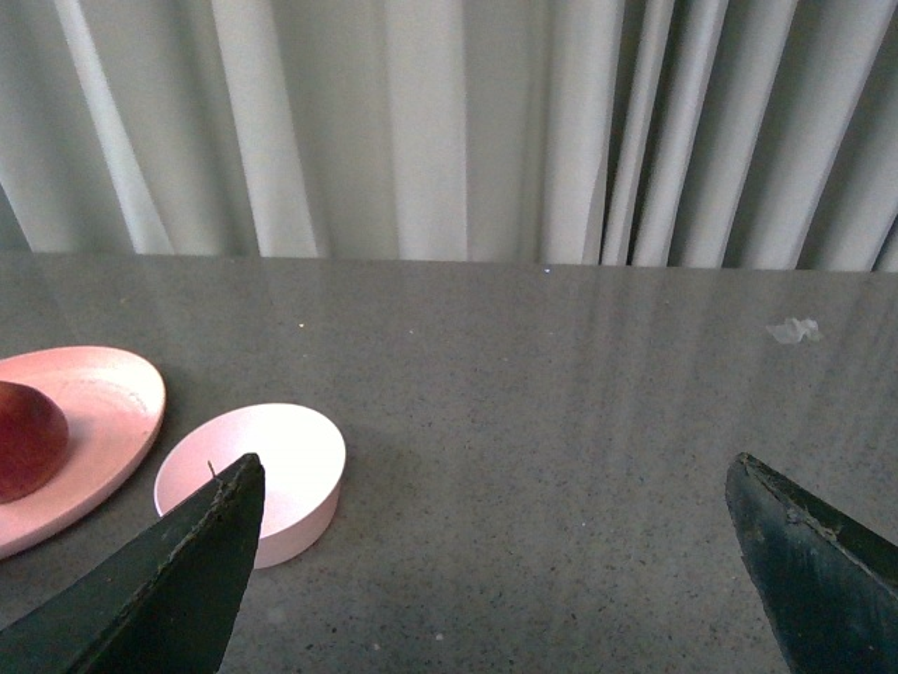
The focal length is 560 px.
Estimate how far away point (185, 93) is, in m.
0.656
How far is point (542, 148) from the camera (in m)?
0.654
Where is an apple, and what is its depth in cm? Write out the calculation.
Pixel: (32, 420)
Opposite edges: (34, 389), (34, 490)
Span in pixels = 490 - 389 = 101 px
Physical span ≈ 7.3 cm
Distance = focal length × physical span / span in pixels = 560 × 7.3 / 101 = 40.5 cm
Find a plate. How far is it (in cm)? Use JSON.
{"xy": [107, 392], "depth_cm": 50.1}
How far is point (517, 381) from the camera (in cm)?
51.7
